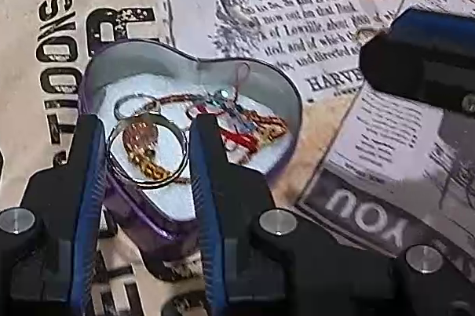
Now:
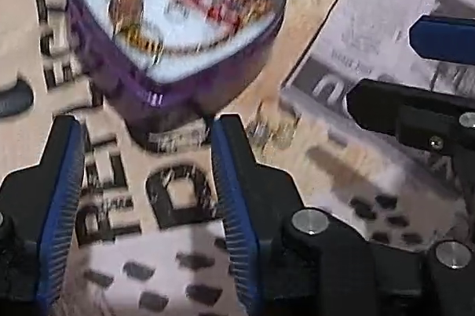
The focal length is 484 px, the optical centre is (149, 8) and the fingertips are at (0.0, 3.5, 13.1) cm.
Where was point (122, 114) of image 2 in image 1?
[137, 243]
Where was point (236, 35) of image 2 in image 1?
[252, 160]
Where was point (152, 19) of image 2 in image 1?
[167, 146]
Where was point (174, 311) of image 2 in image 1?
out of view
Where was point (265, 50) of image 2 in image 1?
[281, 172]
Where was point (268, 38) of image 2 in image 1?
[283, 160]
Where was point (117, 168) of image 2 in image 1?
[133, 298]
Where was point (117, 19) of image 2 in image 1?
[131, 148]
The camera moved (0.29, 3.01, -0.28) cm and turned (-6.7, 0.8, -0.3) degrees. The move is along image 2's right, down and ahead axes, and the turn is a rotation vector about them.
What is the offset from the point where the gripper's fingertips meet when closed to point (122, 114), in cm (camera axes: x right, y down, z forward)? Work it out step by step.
Match in image 1: (137, 243)
Lens distortion: too large to triangulate
Depth ≈ 19.3 cm
Right of the camera = (x − centre x) × depth ÷ focal length = (122 − 149) × 19.3 ÷ 484 = -1.1 cm
Down from the camera = (y − centre y) × depth ÷ focal length = (114 − 8) × 19.3 ÷ 484 = 4.2 cm
Offset = (right, down, depth) − fingertips = (-1.1, 4.2, 19.3) − (0.0, 3.5, 13.1) = (-1.1, 0.7, 6.2) cm
Between the fingers? no
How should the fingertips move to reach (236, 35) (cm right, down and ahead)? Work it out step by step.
Match in image 1: (252, 160)
Lens distortion: too large to triangulate
Depth ≈ 20.0 cm
Right of the camera = (x − centre x) × depth ÷ focal length = (236 − 149) × 20.0 ÷ 484 = 3.6 cm
Down from the camera = (y − centre y) × depth ÷ focal length = (35 − 8) × 20.0 ÷ 484 = 1.1 cm
Offset = (right, down, depth) − fingertips = (3.6, 1.1, 20.0) − (0.0, 3.5, 13.1) = (3.6, -2.4, 6.9) cm
Between the fingers? no
